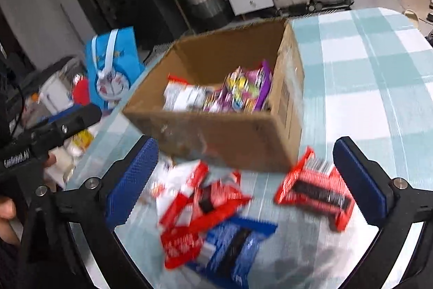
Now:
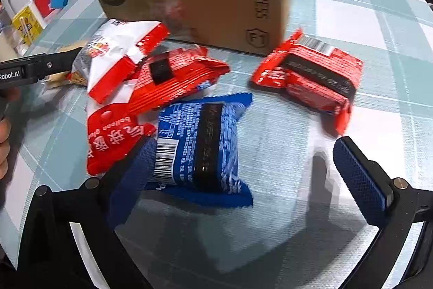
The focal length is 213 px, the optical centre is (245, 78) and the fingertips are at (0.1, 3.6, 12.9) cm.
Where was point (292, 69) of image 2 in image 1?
[301, 192]
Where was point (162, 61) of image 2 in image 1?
[207, 200]
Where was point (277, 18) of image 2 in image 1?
[283, 155]
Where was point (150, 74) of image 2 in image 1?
[200, 208]
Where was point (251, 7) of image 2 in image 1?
[263, 151]
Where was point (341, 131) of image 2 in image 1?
[341, 229]
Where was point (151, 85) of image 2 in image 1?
[202, 215]
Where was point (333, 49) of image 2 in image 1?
[333, 168]
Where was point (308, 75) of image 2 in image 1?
[312, 196]
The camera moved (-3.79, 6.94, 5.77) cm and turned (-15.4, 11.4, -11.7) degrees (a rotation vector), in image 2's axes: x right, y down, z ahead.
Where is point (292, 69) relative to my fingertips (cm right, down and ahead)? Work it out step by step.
In image 1: (301, 192)
Lens distortion: too large to triangulate
Estimated depth ≈ 15.3 cm
Right of the camera = (x − centre x) × depth ÷ focal length = (292 − 245) × 15.3 ÷ 213 = 3.4 cm
Down from the camera = (y − centre y) × depth ÷ focal length = (69 − 78) × 15.3 ÷ 213 = -0.6 cm
Offset = (right, down, depth) − fingertips = (3.4, -0.6, 15.3) − (0.1, 3.6, 12.9) = (3.3, -4.2, 2.4) cm
Between the fingers? no
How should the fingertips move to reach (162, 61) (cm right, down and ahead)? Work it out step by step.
In image 1: (207, 200)
Lens distortion: too large to triangulate
Estimated depth ≈ 14.4 cm
Right of the camera ≈ -5.9 cm
Down from the camera ≈ -1.2 cm
Offset = (right, down, depth) − fingertips = (-5.9, -1.2, 14.4) − (0.1, 3.6, 12.9) = (-6.0, -4.8, 1.5) cm
Between the fingers? no
